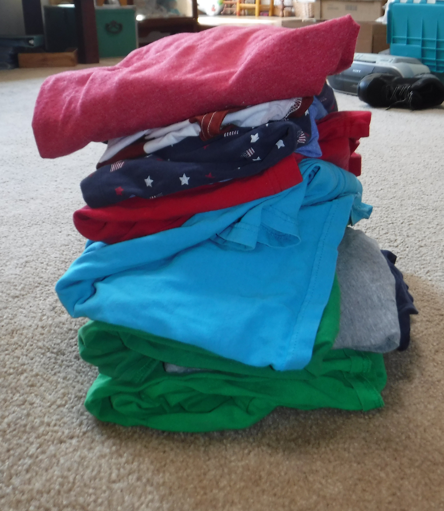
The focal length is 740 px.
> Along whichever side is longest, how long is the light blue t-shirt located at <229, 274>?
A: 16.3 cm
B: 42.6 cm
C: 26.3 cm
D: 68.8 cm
C
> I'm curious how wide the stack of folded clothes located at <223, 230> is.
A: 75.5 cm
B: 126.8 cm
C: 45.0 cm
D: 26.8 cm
D
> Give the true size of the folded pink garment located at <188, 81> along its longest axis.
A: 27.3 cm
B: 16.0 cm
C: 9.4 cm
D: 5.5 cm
A
